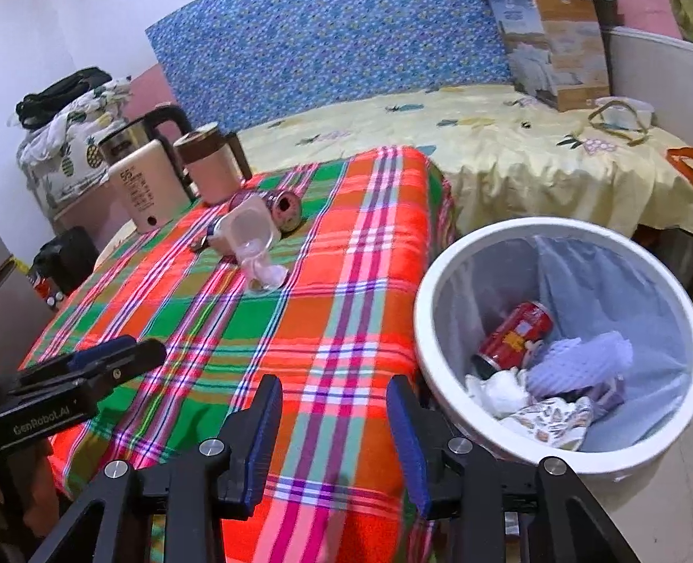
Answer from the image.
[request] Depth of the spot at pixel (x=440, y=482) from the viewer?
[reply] Approximately 6.7 centimetres.
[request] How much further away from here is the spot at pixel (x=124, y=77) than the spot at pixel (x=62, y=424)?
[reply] Approximately 88.6 centimetres.
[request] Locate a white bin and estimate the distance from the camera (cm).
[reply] (x=424, y=323), 21.6 centimetres
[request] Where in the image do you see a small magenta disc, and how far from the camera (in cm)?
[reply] Can't see any small magenta disc.
